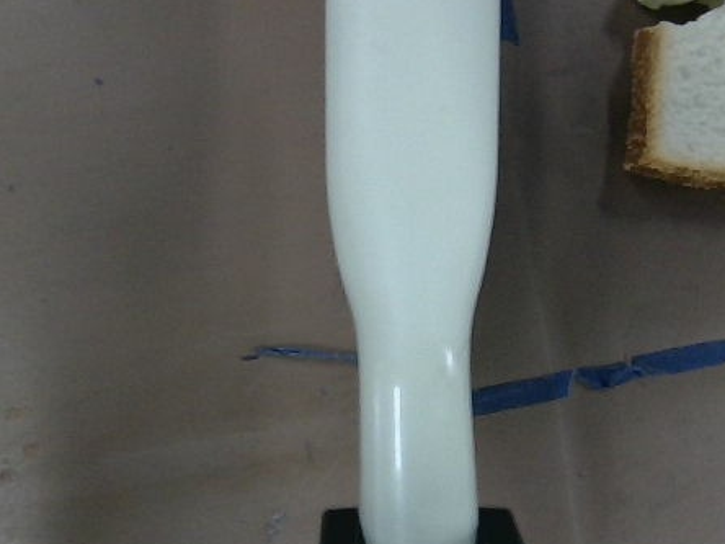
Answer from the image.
depth of the spot at (704,164)
Use cm. Use a full sentence.
The spot at (704,164) sits 28.7cm from the camera.
depth of the spot at (572,35)
Use cm. Use a full sentence.
From the lens, the spot at (572,35) is about 30.0cm away.
Measure the spot at (570,236) to the spot at (270,495), straight line. Use cm. Use a full sentence.
A straight line from the spot at (570,236) to the spot at (270,495) would be 15.2cm long.
What is the depth value of the spot at (270,495), in cm? Use a full sentence.
The range from the camera to the spot at (270,495) is 27.8cm.
